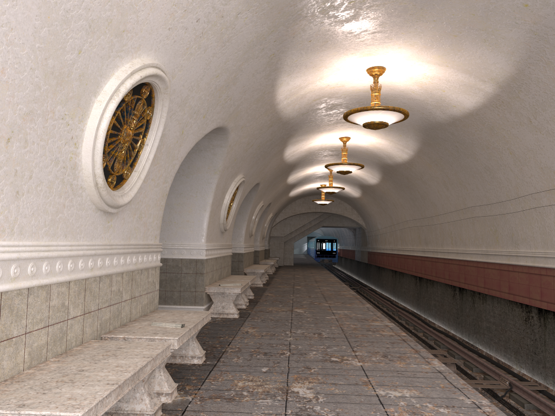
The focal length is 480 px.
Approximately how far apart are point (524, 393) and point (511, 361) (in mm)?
2203

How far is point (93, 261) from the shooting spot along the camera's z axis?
3.59m

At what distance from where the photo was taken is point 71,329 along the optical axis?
3.27 meters

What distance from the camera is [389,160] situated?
13.5m

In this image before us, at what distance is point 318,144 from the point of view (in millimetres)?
12820

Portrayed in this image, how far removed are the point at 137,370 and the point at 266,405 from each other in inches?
51.6

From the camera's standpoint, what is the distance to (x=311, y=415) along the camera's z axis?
353 centimetres

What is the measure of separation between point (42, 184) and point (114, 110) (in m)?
0.74

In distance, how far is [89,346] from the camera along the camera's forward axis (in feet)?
11.0

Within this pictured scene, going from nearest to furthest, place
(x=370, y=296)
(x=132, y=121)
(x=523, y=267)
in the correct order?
1. (x=132, y=121)
2. (x=523, y=267)
3. (x=370, y=296)

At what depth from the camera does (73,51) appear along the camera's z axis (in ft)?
9.00

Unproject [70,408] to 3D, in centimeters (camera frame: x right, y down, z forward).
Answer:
(-91, 88, 212)

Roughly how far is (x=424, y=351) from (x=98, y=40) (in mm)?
4877

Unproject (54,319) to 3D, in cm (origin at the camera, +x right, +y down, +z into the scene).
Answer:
(-141, 70, 303)

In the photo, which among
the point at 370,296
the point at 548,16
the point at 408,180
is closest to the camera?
the point at 548,16

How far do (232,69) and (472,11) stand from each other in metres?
2.80

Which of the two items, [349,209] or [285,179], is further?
[349,209]

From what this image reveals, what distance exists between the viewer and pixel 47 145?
2.80 metres

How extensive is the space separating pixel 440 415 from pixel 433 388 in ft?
2.33

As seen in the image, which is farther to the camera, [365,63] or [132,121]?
[365,63]

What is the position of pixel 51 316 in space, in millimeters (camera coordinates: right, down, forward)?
(-1409, 677, 2993)

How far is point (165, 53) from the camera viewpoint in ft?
12.5

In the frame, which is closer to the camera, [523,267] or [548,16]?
[548,16]
